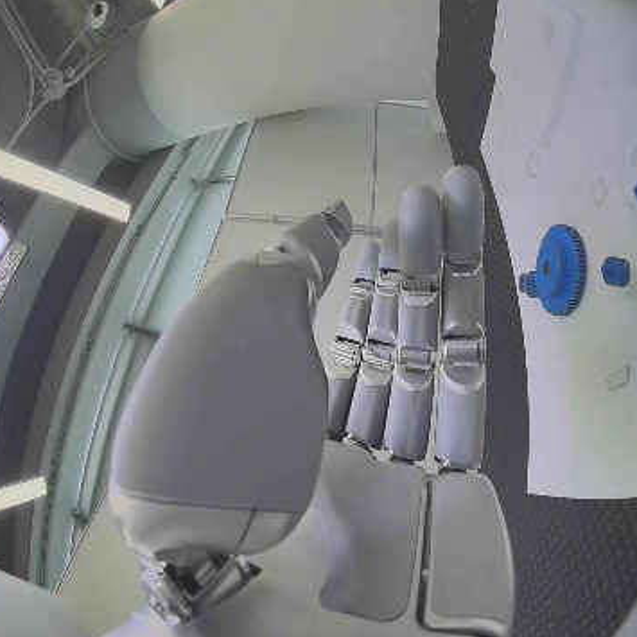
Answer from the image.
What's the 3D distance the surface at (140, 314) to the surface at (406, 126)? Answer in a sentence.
The distance of the surface at (140, 314) from the surface at (406, 126) is about 215cm.

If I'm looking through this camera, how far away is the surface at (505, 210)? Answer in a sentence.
From the lens, the surface at (505, 210) is about 26cm away.

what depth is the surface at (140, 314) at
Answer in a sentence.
Looking through the camera, the surface at (140, 314) is about 142cm away.

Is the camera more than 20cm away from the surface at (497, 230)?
Yep.

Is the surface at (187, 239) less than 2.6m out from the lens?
Yep.

